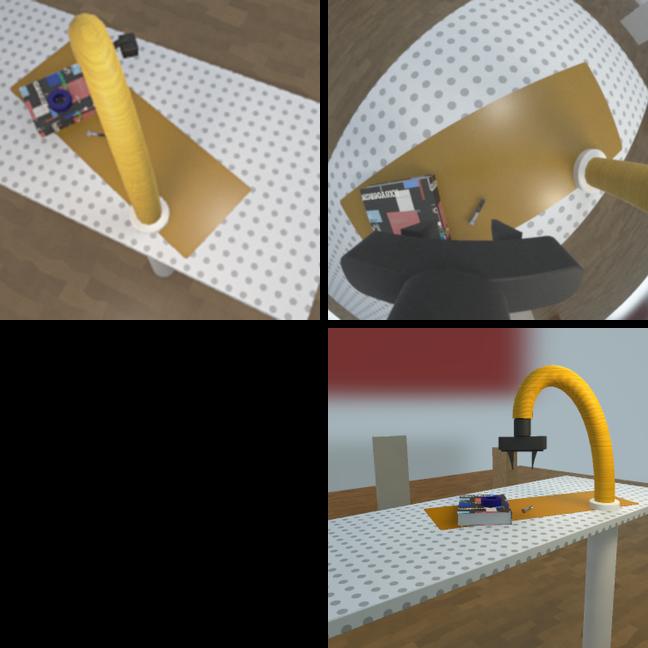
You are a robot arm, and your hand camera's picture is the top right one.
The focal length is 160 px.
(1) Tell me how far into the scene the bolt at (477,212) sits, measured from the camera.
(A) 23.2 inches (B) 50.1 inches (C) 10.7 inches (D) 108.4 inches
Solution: (C)
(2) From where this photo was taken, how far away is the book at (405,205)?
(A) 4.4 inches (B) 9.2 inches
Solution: (B)
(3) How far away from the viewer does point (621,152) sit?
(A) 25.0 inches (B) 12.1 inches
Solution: (B)
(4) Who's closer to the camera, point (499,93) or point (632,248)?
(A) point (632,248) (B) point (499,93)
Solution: (B)
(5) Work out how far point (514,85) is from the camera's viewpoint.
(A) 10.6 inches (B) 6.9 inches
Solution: (A)
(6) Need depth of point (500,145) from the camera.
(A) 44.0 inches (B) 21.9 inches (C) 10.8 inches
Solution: (C)
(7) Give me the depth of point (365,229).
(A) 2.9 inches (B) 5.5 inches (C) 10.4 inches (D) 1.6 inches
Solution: (C)
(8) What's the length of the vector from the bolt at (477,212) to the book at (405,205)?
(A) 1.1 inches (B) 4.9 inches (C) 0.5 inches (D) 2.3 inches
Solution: (B)
